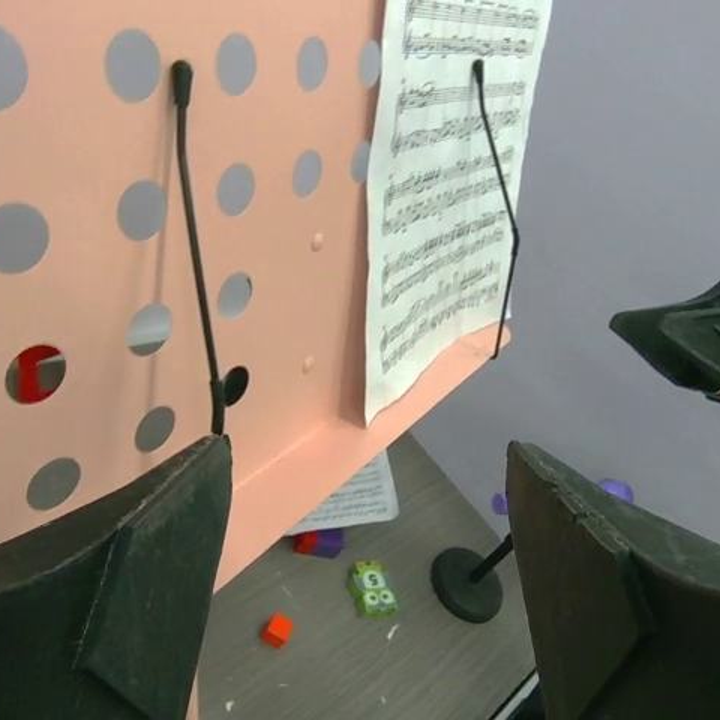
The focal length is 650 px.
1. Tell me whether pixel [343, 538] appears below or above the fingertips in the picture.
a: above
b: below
b
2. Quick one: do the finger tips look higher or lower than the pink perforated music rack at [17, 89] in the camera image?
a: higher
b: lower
b
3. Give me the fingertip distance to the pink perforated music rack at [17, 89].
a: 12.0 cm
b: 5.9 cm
a
